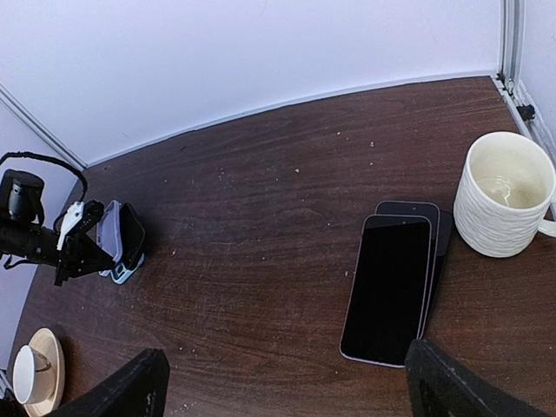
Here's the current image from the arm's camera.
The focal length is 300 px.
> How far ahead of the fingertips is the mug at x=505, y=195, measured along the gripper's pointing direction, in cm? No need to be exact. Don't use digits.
Nineteen centimetres.
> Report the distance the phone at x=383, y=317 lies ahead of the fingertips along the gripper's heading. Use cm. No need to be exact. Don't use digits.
Twelve centimetres.
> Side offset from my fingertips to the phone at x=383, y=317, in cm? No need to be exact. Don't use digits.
Nine centimetres to the right.
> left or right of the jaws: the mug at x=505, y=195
Right.
